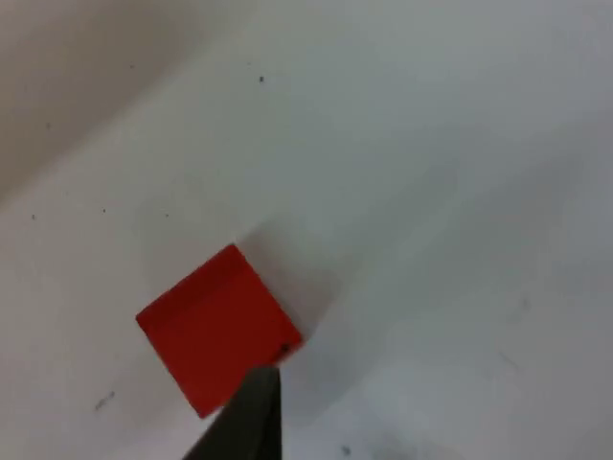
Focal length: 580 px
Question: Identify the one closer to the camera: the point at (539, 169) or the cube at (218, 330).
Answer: The cube at (218, 330)

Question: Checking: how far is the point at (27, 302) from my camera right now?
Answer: Approximately 28.5 centimeters

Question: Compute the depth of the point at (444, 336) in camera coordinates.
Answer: Approximately 28.3 centimeters

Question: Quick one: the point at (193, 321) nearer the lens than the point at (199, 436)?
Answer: Yes

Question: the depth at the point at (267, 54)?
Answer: Approximately 31.7 centimeters

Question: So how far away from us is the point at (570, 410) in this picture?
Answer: Approximately 27.5 centimeters

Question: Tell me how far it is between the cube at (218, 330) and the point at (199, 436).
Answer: Approximately 7.0 centimeters

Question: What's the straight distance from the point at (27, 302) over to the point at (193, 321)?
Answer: Approximately 10.5 centimeters

